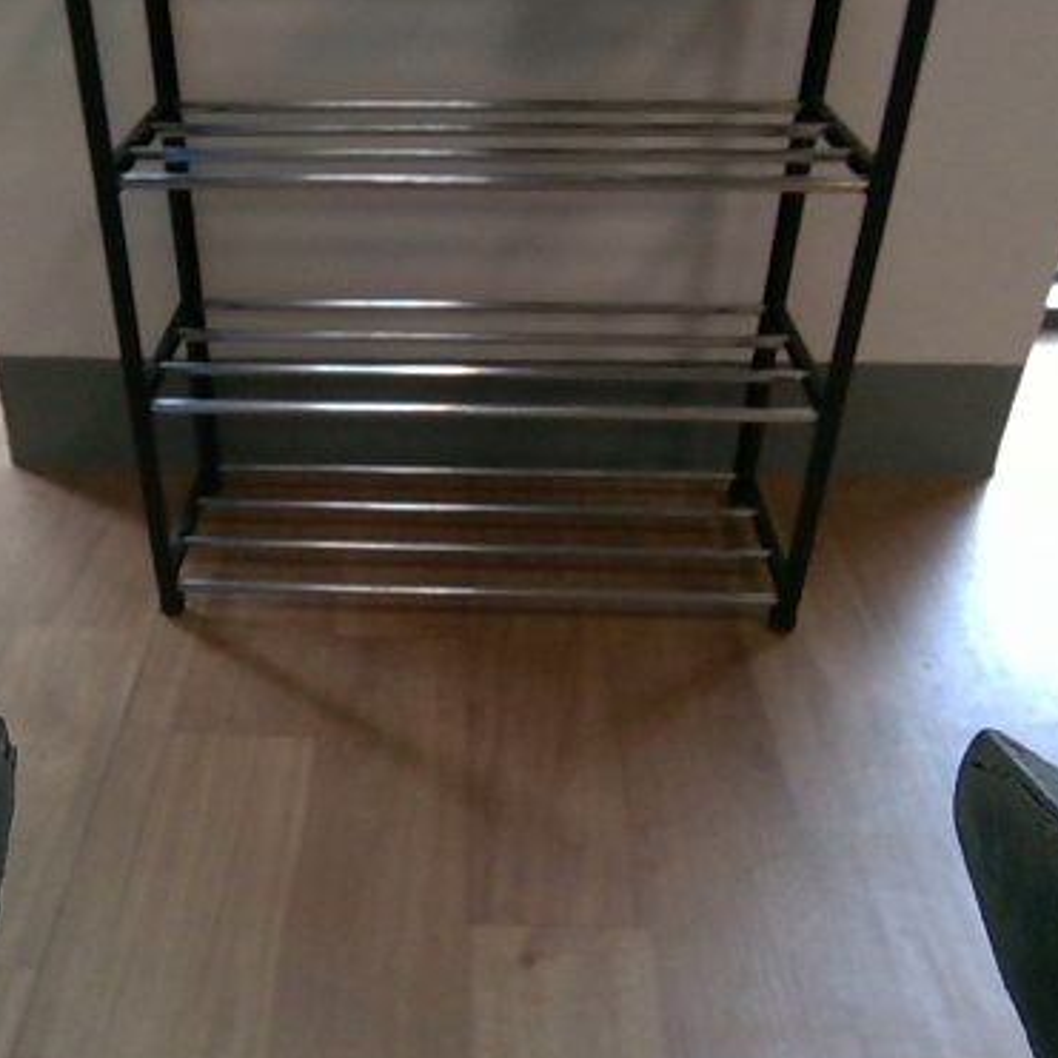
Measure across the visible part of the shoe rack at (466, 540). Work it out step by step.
Actual span ≈ 53.6 cm
Edge pixels: (101, 218), (888, 218)
Span in pixels = 888 − 101 = 787 px
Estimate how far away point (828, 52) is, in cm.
87.0
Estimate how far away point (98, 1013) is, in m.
0.640
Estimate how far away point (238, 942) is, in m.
0.676
